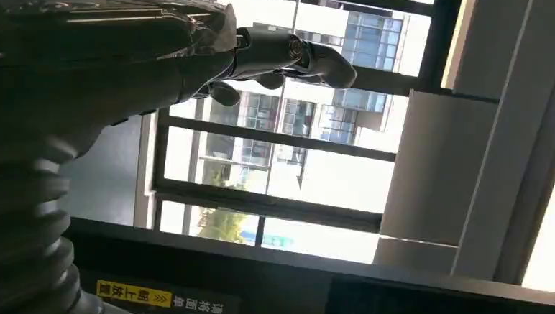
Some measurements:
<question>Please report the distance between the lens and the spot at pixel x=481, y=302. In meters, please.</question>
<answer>About 0.344 meters.</answer>
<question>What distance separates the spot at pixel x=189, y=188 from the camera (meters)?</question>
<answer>Around 2.166 meters.</answer>
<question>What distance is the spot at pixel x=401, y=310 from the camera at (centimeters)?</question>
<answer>34.8 centimeters or so.</answer>
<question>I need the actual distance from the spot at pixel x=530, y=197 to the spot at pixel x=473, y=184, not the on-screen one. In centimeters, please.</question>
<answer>Close to 27.2 centimeters.</answer>
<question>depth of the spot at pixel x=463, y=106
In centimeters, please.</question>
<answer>It's 177.0 centimeters away.</answer>
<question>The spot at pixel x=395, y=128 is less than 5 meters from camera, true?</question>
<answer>Yes.</answer>
